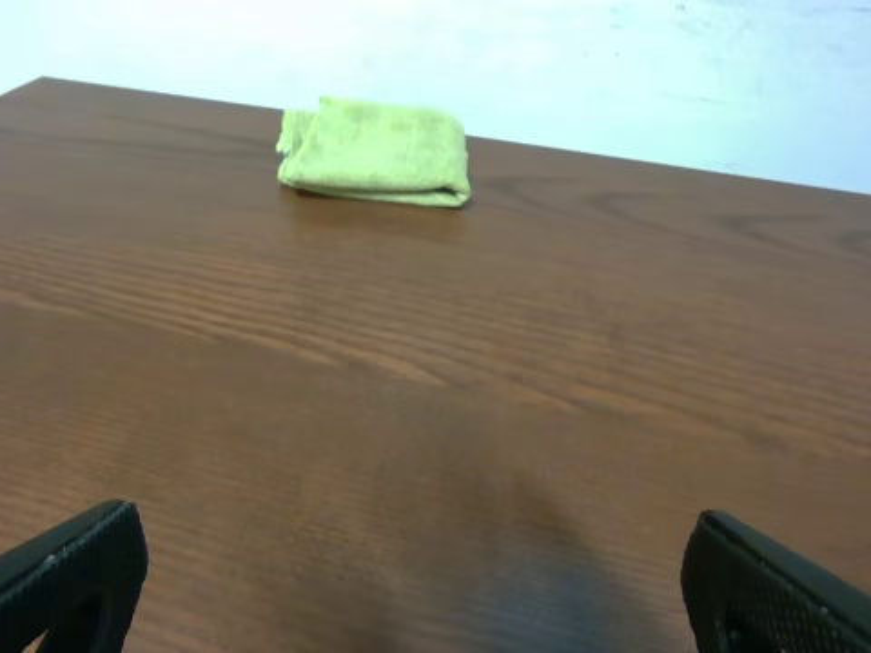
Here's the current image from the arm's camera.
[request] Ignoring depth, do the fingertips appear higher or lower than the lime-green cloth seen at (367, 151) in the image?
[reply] lower
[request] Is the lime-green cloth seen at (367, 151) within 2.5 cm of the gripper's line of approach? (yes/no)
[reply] no
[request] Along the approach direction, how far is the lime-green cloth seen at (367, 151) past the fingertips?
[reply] 41.3 cm
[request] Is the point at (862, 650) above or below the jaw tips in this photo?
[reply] below
